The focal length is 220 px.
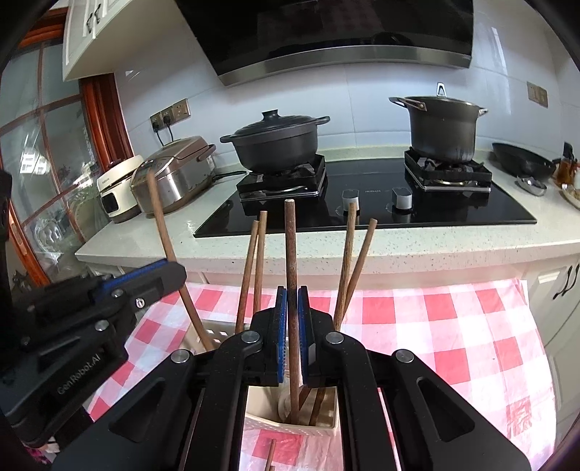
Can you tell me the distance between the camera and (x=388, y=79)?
0.599m

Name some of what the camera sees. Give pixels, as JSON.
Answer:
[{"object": "cream perforated plastic holder", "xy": [290, 422]}]

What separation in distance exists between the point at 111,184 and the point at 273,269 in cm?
82.2

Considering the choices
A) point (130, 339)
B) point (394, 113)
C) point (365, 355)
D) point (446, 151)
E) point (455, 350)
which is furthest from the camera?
point (394, 113)

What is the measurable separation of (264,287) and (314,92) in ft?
2.301

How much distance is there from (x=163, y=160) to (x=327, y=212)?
21.46 inches

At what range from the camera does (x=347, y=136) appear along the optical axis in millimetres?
767

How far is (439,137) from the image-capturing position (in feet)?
1.301

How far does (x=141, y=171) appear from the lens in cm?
61.6

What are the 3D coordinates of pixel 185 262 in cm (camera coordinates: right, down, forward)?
(-22.2, 4.8, 43.0)

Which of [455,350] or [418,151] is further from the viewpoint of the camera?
[418,151]

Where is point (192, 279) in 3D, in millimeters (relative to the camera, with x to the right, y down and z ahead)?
(-237, 96, 494)

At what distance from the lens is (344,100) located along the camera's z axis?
69.0 cm

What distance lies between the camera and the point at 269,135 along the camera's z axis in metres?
0.467

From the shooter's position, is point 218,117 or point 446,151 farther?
point 218,117

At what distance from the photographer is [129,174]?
2.392 ft

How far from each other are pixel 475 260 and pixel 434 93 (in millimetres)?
690

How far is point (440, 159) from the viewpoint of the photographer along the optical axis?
0.423 meters
